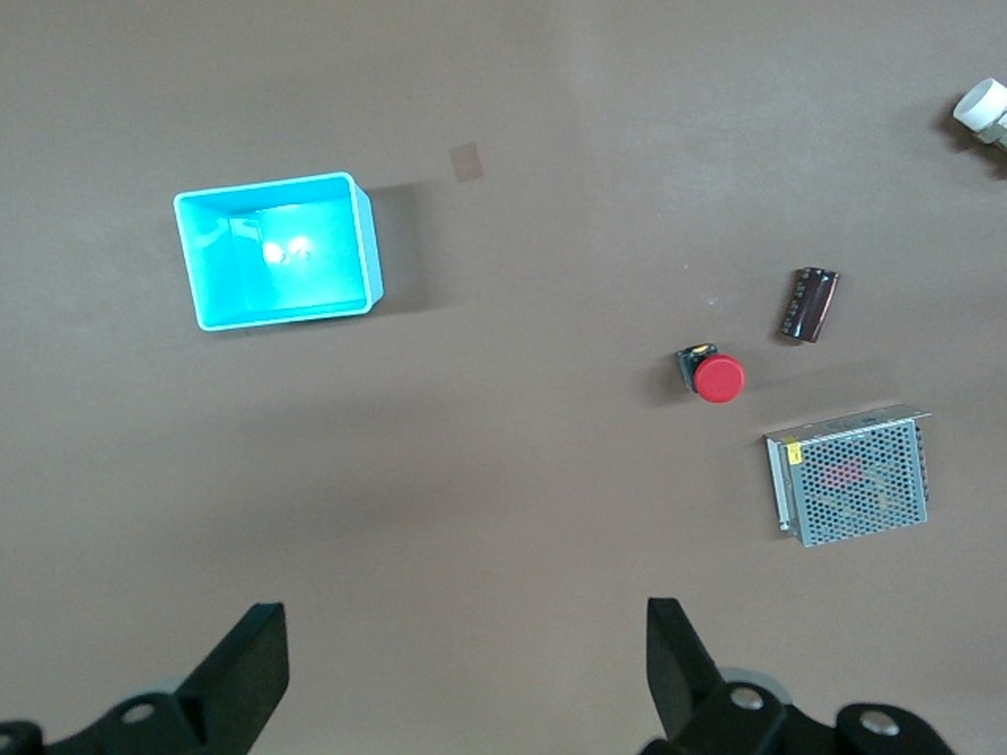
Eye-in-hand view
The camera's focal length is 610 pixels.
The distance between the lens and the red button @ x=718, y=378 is 47.6 centimeters.
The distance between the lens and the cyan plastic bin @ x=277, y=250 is 54.3 centimeters.
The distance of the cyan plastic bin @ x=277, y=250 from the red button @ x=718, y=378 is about 39.3 centimeters.
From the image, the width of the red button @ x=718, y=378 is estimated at 4.0 centimeters.
